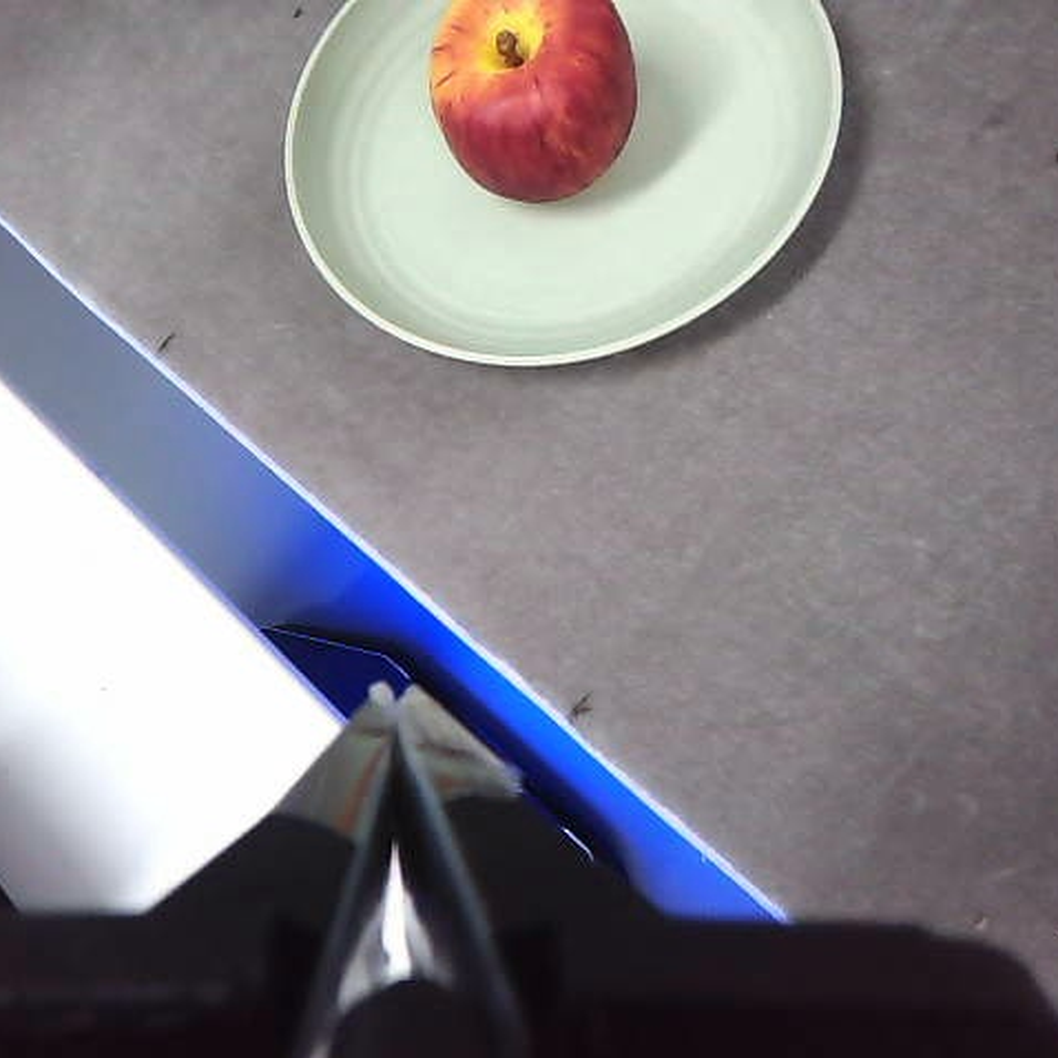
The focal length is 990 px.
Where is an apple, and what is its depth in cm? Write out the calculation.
Location: (530, 76)
Edges: (432, 100), (636, 100)
Apparent span = 636 - 432 = 204 px
Real span ~ 6.9 cm
Distance = focal length * real span / apparent span = 990 * 6.9 / 204 = 33.5 cm
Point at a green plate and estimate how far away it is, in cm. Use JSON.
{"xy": [472, 275], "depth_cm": 38.1}
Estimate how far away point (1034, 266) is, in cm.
33.3
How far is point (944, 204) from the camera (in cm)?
34.7
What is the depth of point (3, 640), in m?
0.389
